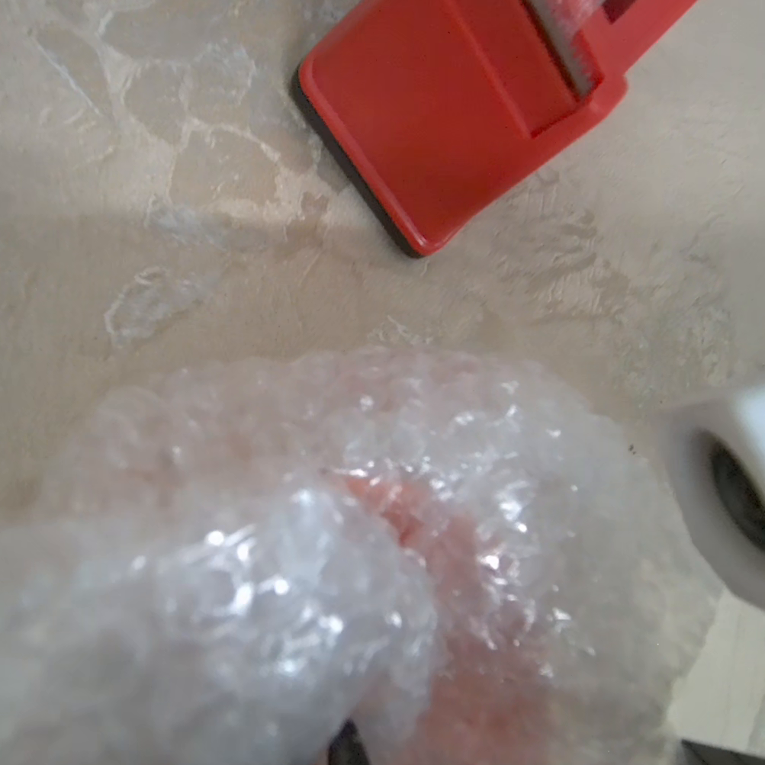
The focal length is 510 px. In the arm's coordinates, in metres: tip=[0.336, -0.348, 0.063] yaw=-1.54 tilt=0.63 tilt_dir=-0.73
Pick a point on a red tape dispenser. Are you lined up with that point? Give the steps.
Red tape dispenser: pixel (470, 69)
Going straight down, the gripper lands at: (243, 615)
Error right in the picture ≈ 0.041 m
Error up in the picture ≈ 0.122 m
Picture right, in the arm's axes = (cos(yaw), sin(yaw)) = (cos(-1.54), sin(-1.54)) = (0.031, -1.000)
Picture up, in the arm's axes = (-sin(yaw), cos(yaw)) = (1.000, 0.031)
Move = error right * picture right + error up * picture up = 0.041 * (0.031, -1.000) + 0.122 * (1.000, 0.031) = (0.123, -0.037) m
New position = tip + move = (0.336, -0.348) + (0.123, -0.037) = (0.459, -0.385) m
Length of the move = sqrt(0.123^2 + (-0.037)^2) = 0.128 m
Lined up (within 0.02 m)? 0.128 >= 0.02, so no
